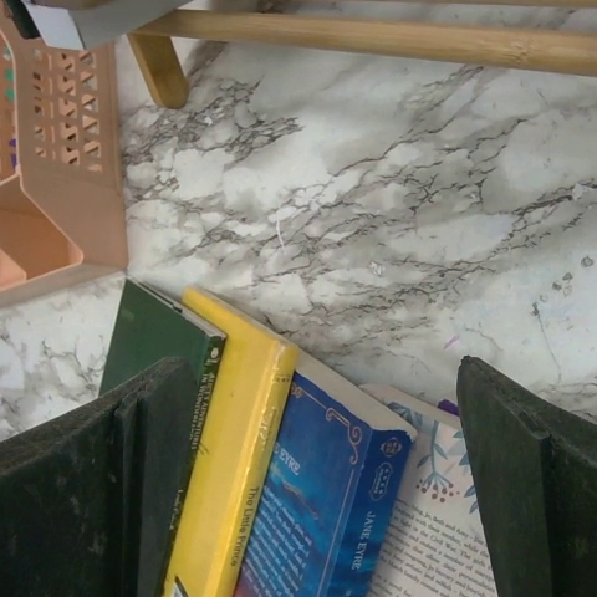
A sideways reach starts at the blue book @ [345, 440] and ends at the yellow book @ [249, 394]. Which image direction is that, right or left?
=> left
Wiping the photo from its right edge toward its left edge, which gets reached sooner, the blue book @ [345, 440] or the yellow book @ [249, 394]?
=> the blue book
